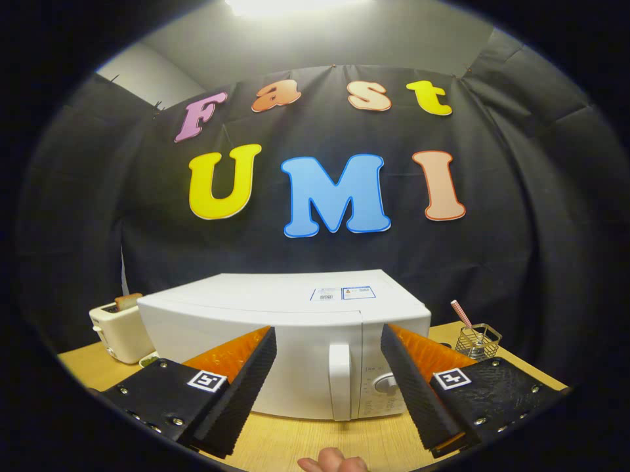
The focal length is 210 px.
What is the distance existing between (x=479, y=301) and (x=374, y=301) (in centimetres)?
60.1

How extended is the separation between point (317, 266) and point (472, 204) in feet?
1.908

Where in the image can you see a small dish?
(148, 359)

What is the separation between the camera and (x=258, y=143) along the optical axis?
70.2 centimetres

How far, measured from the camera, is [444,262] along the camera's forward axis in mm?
591

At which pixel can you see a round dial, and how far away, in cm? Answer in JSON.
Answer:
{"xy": [387, 383], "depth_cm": 18.1}

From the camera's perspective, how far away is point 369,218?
63.2 cm

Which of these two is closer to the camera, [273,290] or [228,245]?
[273,290]

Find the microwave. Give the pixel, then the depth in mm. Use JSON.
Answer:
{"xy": [298, 359], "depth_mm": 196}

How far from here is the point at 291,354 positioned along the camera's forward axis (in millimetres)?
197

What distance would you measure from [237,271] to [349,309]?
1.775 ft

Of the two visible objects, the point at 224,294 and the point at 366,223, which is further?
the point at 366,223

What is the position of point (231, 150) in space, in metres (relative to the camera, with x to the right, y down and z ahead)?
(-0.321, -0.372, 0.714)

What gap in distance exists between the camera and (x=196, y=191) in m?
0.712

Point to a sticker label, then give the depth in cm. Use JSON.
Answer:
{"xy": [346, 294], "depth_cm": 28.2}

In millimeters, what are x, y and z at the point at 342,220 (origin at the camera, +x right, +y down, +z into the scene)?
(83, -54, 642)

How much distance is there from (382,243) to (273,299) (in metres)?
0.443

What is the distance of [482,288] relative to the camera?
544 millimetres

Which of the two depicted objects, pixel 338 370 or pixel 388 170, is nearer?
pixel 338 370

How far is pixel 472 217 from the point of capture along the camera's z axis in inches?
23.01

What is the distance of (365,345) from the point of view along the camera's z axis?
0.613 ft

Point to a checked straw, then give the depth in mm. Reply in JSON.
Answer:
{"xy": [462, 314], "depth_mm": 337}

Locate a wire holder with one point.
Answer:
(478, 341)
